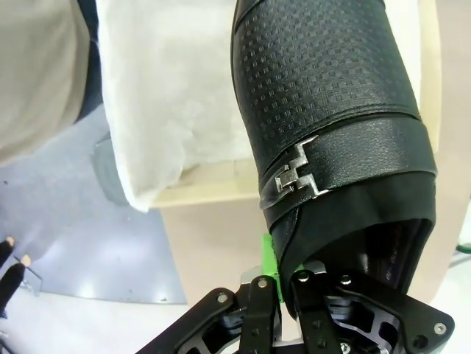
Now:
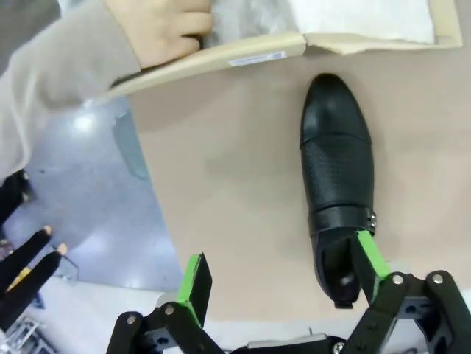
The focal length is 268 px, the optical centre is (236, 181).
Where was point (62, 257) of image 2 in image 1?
[25, 268]
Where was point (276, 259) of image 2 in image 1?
hidden
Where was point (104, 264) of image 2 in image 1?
[68, 276]
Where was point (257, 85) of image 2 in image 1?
hidden
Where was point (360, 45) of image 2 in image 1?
hidden
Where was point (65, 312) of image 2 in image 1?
[28, 322]
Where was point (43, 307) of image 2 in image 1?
[5, 316]
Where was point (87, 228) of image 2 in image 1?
[51, 241]
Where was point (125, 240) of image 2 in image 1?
[90, 254]
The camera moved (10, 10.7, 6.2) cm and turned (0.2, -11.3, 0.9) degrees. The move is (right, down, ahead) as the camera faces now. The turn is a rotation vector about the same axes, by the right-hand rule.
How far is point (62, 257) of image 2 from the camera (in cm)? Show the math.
In image 1: (25, 268)
Lens distortion: too large to triangulate
Depth: about 189.8 cm
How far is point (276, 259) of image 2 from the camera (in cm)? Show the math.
In image 1: hidden, so can't triangulate
Depth: about 39.6 cm
